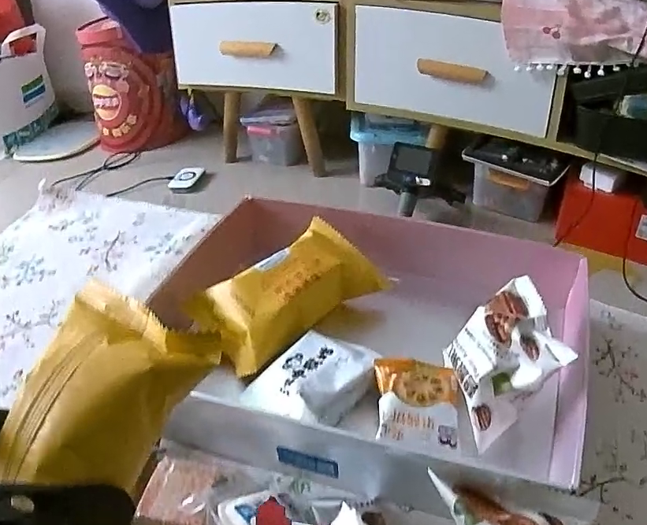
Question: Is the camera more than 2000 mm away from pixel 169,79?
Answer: No

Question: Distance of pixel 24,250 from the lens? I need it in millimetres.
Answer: ~488 mm

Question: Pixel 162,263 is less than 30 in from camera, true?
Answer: Yes

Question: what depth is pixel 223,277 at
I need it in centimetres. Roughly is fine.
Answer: ~42 cm

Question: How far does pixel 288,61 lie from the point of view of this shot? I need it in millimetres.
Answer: ~1094 mm

